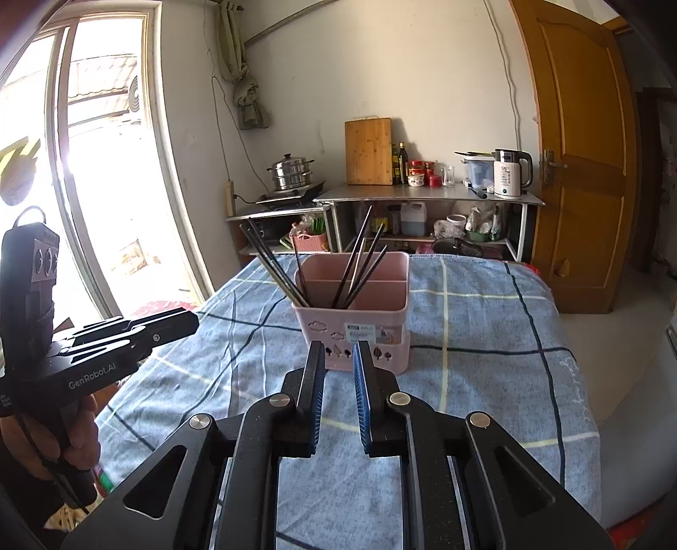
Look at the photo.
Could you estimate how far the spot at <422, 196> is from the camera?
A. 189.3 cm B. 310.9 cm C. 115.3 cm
C
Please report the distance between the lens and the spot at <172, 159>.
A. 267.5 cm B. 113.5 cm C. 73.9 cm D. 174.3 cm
B
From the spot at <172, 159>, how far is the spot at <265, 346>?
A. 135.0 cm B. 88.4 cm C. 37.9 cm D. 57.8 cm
A
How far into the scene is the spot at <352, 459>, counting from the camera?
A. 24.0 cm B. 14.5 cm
A
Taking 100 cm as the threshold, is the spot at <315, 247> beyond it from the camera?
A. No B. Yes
B
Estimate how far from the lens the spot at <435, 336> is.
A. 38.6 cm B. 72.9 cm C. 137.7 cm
A
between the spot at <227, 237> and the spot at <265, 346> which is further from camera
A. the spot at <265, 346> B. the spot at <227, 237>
B
